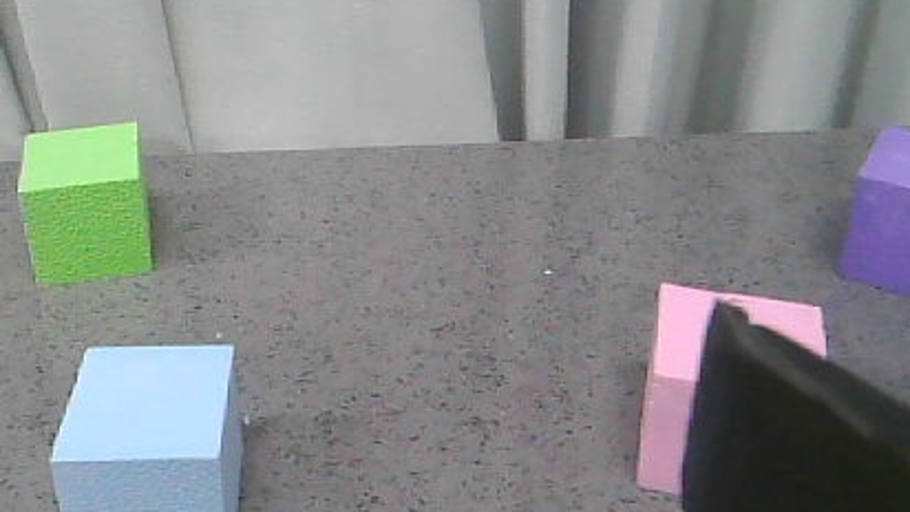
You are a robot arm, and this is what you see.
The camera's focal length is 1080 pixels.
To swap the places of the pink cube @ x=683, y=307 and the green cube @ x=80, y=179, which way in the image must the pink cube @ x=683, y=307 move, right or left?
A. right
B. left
B

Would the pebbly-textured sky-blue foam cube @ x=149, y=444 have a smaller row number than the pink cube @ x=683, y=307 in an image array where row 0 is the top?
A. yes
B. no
B

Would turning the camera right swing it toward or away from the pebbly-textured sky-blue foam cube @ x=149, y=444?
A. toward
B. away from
B

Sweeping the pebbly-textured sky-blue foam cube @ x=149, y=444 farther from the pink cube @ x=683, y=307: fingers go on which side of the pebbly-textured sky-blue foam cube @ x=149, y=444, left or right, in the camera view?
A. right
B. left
A

